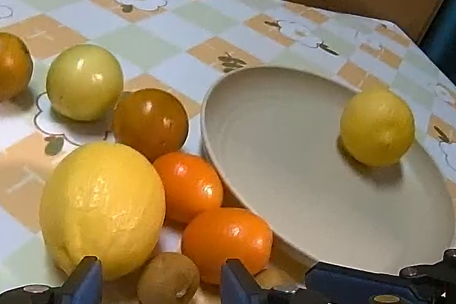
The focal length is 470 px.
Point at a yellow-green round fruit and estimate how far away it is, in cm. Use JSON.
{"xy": [85, 82], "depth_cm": 26.4}
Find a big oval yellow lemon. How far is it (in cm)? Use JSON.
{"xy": [102, 205], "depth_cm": 18.3}
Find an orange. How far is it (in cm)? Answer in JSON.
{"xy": [192, 185], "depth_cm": 23.3}
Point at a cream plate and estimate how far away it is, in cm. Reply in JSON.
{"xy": [268, 121], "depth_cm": 33.2}
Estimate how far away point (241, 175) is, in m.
0.28
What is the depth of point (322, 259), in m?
0.25
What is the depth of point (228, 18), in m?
0.47
